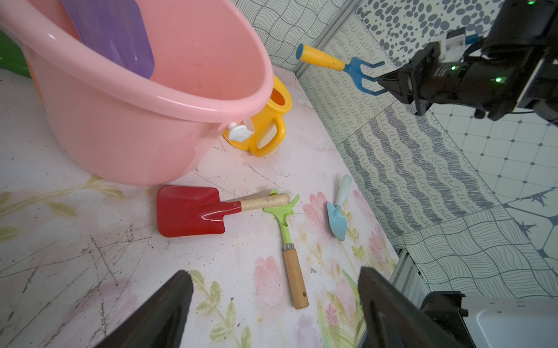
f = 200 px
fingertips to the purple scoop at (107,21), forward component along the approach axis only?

19.0cm.

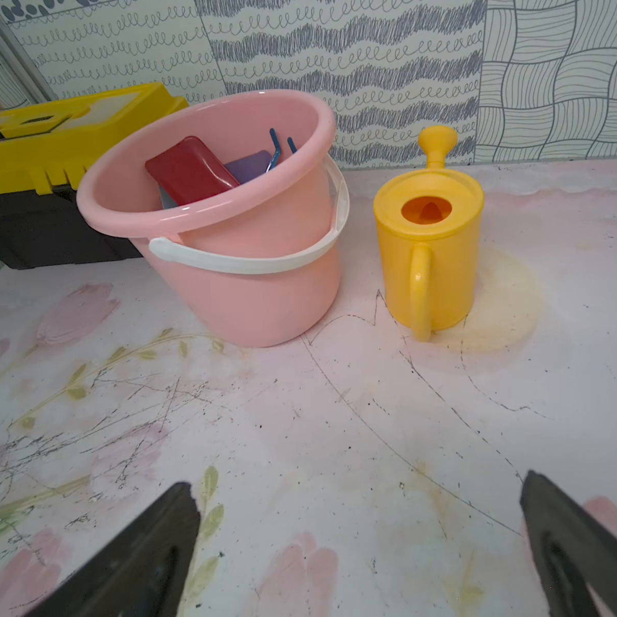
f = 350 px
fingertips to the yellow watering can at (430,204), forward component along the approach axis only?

24.5cm.

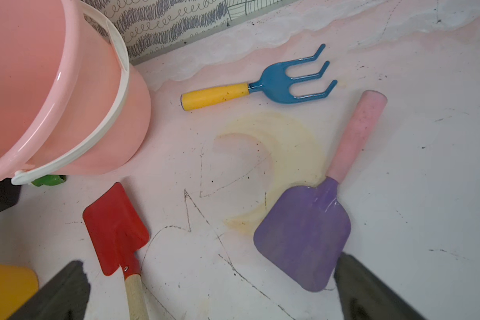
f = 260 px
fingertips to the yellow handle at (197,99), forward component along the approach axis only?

29.6cm.

